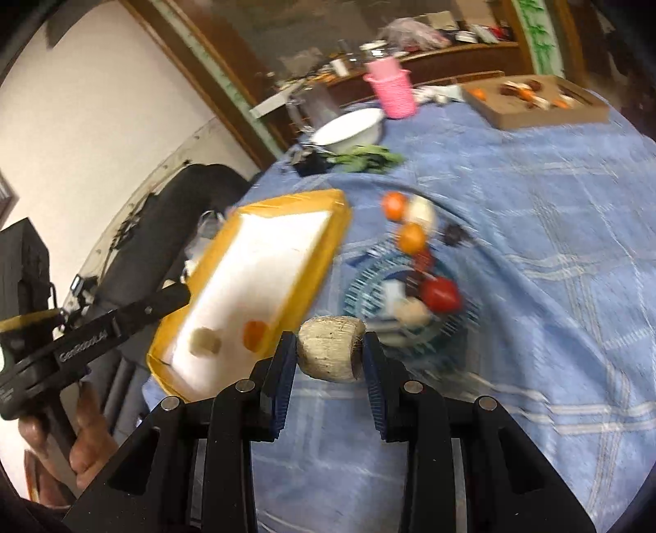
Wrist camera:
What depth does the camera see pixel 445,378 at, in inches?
6 in
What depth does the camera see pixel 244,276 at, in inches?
14 in
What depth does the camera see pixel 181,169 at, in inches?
43 in
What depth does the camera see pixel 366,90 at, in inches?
30 in
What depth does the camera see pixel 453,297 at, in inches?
7 in
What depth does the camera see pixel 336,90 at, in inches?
31 in
